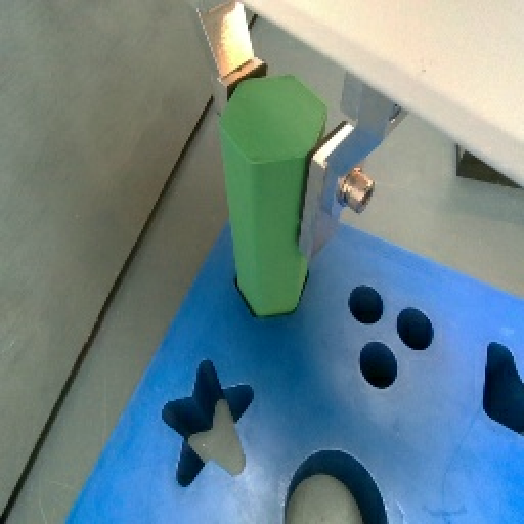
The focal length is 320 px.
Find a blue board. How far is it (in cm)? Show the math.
Position in the image: (410, 394)
Edge pixels: (146, 375), (516, 375)
Apparent span = 516 − 146 = 370 px
Real span ≈ 19.2 cm
Depth = focal length × real span ÷ apparent span = 320 × 19.2 ÷ 370 = 16.6 cm
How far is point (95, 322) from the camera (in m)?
0.238
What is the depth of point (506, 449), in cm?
14.0
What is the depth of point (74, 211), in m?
0.238
